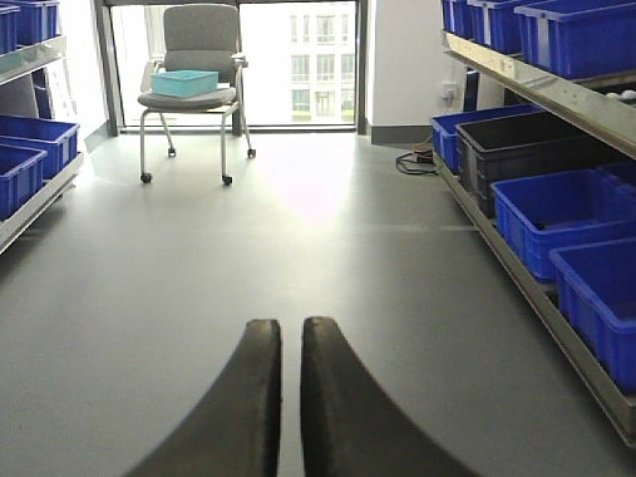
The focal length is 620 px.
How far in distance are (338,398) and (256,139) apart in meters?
3.93

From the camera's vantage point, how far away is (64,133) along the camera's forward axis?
2693 mm

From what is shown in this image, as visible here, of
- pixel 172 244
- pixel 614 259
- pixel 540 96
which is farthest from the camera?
pixel 172 244

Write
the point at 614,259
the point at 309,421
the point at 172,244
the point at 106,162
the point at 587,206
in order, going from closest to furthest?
the point at 309,421, the point at 614,259, the point at 587,206, the point at 172,244, the point at 106,162

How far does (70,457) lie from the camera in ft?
4.38

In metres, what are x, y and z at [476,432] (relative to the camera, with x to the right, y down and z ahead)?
(0.345, 0.424, 1.409)

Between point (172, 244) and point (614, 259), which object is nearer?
point (614, 259)

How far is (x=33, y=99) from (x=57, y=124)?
0.23m

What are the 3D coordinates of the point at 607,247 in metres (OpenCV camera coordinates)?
(0.674, 0.020, 1.496)

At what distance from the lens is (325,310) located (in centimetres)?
195.6

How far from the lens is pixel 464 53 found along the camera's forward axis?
2.38 metres

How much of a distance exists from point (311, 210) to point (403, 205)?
0.42 m

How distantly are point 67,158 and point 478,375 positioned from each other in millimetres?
2023

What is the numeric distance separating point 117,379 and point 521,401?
3.235 ft

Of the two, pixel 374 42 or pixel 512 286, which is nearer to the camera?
pixel 512 286

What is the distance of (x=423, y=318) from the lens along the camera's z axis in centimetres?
195.5

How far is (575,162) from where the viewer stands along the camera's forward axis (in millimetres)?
2028

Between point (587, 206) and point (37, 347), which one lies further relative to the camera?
point (587, 206)

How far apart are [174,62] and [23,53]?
1.18 metres

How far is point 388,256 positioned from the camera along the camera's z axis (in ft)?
7.79

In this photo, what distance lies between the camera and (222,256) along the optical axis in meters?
2.34

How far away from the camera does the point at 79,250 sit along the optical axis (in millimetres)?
2340

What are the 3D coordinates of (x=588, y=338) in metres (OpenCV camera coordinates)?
(0.585, 0.215, 1.396)
